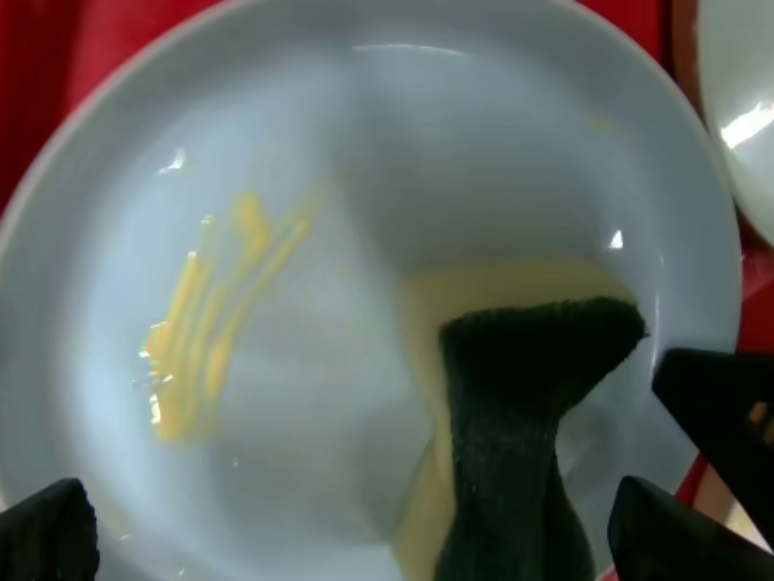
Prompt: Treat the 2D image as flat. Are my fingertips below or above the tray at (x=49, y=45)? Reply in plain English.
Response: In the 2D image, the fingertips are below the tray at (x=49, y=45).

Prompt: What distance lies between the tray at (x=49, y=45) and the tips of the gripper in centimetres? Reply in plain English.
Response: It's 10.6 centimetres.

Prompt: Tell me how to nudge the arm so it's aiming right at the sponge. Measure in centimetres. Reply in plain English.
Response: Roughly 3.9 centimetres to the right and 1.2 centimetres up.

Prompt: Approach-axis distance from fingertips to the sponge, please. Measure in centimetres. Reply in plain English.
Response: 3.2 centimetres from the fingertips.

